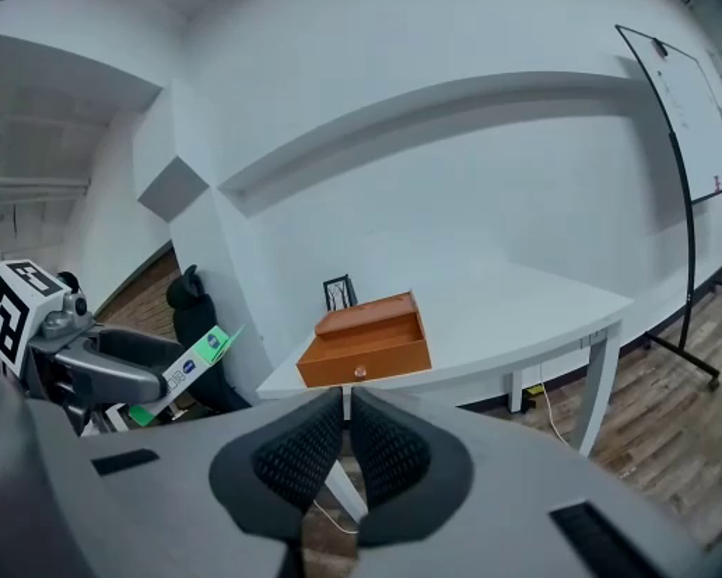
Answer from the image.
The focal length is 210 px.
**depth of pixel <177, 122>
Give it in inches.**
24.2 in

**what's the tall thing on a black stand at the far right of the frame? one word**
Whiteboard

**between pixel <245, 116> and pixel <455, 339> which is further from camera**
Pixel <245, 116>

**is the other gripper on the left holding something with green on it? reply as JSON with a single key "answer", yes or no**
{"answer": "yes"}

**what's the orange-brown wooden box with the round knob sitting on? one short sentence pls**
It's sitting on the white table.

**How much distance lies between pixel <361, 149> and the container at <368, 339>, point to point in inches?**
32.0 in

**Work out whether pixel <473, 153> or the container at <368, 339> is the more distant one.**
Pixel <473, 153>

